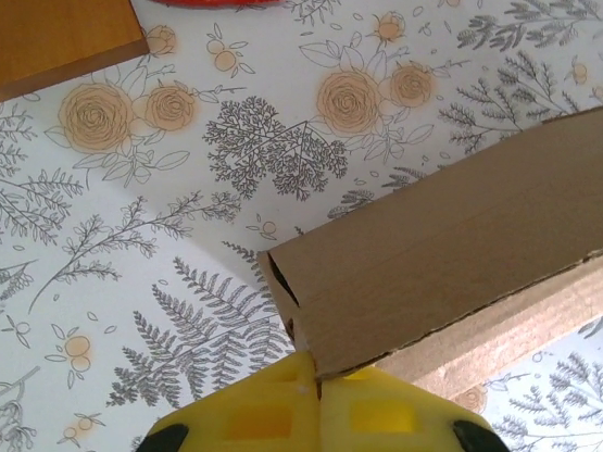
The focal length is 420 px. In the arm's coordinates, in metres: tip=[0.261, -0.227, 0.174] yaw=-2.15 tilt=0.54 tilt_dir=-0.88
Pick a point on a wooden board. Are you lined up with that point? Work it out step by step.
Wooden board: pixel (47, 21)
Where the gripper would land: (272, 294)
Error right in the image ≈ -0.119 m
Error up in the image ≈ 0.148 m
Image right, in the arm's axes = (cos(yaw), sin(yaw)) = (cos(-2.15), sin(-2.15)) = (-0.547, -0.837)
Image up, in the arm's axes = (-sin(yaw), cos(yaw)) = (0.837, -0.547)
Move = error right * image right + error up * image up = -0.119 * (-0.547, -0.837) + 0.148 * (0.837, -0.547) = (0.189, 0.019) m
Target = tip + move = (0.261, -0.227) + (0.189, 0.019) = (0.450, -0.208) m
Distance to move = sqrt(0.189^2 + 0.019^2) = 0.190 m
Lined up (within 0.02 m)? 0.190 >= 0.02, so no
